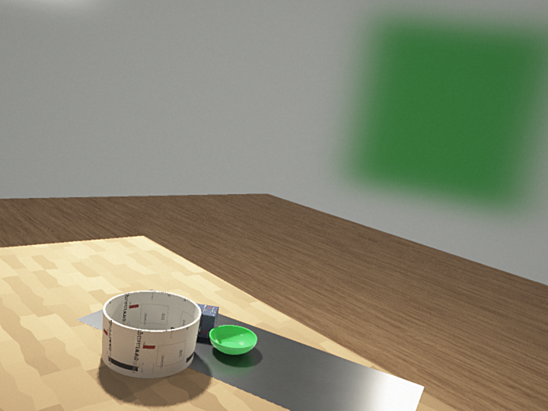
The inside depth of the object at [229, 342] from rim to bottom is 24 mm.
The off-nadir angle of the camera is 79 degrees.
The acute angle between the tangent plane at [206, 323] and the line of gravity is 0 degrees.
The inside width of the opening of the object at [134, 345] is 161 mm.
